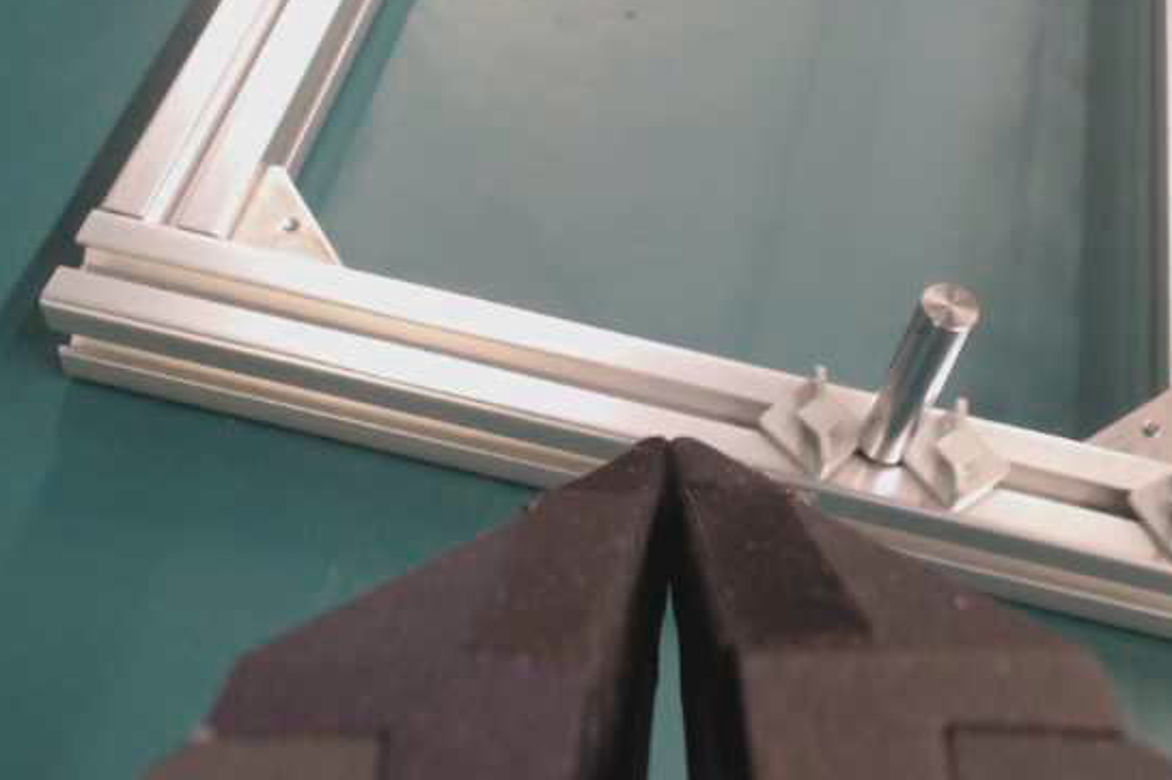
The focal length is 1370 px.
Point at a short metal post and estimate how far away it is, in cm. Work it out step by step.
Location: (946, 309)
Opposite edges: (892, 361), (942, 386)
Apparent size = √((942 - 892)² + (386 - 361)²) = 56 px
Real size ≈ 1.2 cm
Depth = focal length × real size / apparent size = 1370 × 1.2 / 56 = 29.4 cm
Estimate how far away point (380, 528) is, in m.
0.325
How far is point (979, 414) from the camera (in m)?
0.364
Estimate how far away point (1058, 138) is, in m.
0.427
